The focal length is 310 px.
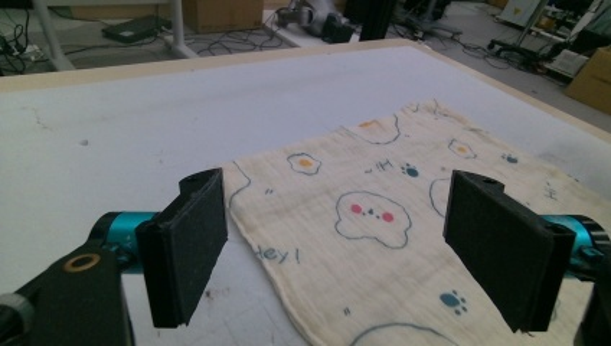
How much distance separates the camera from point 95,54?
1678 millimetres

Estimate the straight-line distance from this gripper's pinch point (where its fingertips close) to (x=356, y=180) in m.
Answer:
0.138

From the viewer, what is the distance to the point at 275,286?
17.0cm

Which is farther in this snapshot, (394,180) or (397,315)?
(394,180)

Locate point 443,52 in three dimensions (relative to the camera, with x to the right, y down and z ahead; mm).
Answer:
(1233, -1081, 2793)

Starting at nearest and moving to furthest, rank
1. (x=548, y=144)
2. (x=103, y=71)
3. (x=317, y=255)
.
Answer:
(x=317, y=255), (x=103, y=71), (x=548, y=144)

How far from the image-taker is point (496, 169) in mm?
297

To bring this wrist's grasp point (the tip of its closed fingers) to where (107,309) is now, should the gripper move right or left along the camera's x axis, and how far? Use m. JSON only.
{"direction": "left", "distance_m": 0.041}

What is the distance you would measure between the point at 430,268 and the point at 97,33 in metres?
2.326

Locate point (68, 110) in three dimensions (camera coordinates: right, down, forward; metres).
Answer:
(-0.194, -0.051, 0.254)

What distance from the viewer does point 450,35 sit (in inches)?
128.59

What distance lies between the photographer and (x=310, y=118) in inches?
12.13

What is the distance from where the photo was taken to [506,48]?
10.001 ft

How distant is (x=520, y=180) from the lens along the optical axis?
0.288m

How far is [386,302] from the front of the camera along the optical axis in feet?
0.571

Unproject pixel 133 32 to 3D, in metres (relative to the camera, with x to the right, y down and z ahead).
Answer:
(-1.033, -0.842, 1.859)

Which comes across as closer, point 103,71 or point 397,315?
point 397,315

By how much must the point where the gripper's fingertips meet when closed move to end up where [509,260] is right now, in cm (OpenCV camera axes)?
(3.8, 1.3, -4.0)

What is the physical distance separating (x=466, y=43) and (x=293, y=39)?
1.960 m

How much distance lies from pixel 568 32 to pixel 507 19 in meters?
0.737

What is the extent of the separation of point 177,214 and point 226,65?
33.2cm

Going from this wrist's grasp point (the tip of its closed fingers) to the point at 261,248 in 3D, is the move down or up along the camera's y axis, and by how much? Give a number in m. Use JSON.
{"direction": "down", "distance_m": 0.038}

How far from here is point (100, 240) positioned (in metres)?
0.073

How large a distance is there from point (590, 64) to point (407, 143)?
117.76 inches

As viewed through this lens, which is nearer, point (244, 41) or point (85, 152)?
point (85, 152)

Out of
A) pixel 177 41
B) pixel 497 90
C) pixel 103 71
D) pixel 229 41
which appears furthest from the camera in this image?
pixel 229 41

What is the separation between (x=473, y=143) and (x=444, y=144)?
39 millimetres
